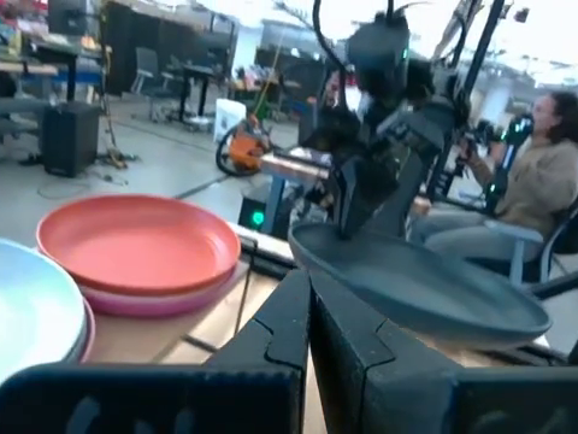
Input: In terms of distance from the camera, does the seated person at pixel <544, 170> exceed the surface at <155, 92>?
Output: No.
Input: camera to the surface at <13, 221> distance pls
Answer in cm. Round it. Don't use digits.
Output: Two hundred forty-one centimetres.
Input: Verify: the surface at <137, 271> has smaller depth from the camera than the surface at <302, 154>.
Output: Yes.
